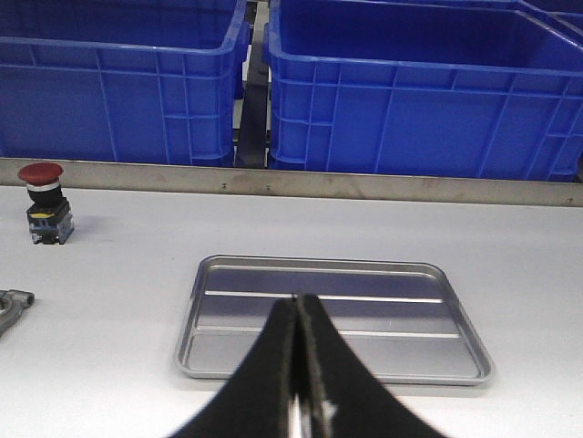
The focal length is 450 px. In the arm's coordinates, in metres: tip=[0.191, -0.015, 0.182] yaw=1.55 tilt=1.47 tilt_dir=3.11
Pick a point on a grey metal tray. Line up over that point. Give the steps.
Grey metal tray: pixel (397, 312)
Where the gripper would land: below the image
Gap right in the image ≈ 0.095 m
Gap up in the image ≈ 0.226 m
Image right, in the arm's axes = (cos(yaw), sin(yaw)) = (cos(1.55), sin(1.55)) = (0.021, 1.000)
Image up, in the arm's axes = (-sin(yaw), cos(yaw)) = (-1.000, 0.021)
Move = gap right × image right + gap up × image up = 0.095 × (0.021, 1.000) + 0.226 × (-1.000, 0.021) = (-0.224, 0.100) m
Goal = tip + move = (0.191, -0.015) + (-0.224, 0.100) = (-0.033, 0.085) m
Length of the move = √((-0.224)² + 0.100²) = 0.245 m
Lined up before the move (within 0.02 m)? 0.245 ≥ 0.02, so no
